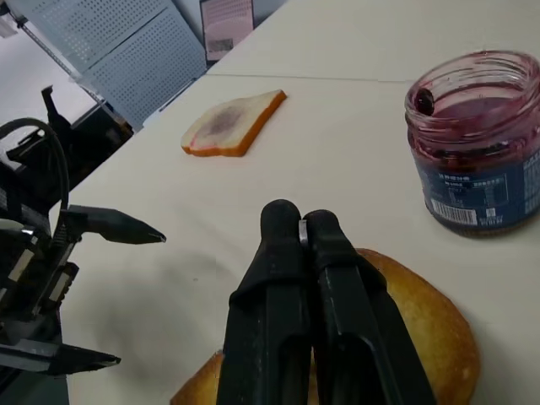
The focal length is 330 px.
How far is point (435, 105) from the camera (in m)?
0.162
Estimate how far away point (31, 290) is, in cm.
20.3
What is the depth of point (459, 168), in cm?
14.5
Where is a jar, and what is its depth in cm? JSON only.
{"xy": [477, 140], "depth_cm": 13.3}
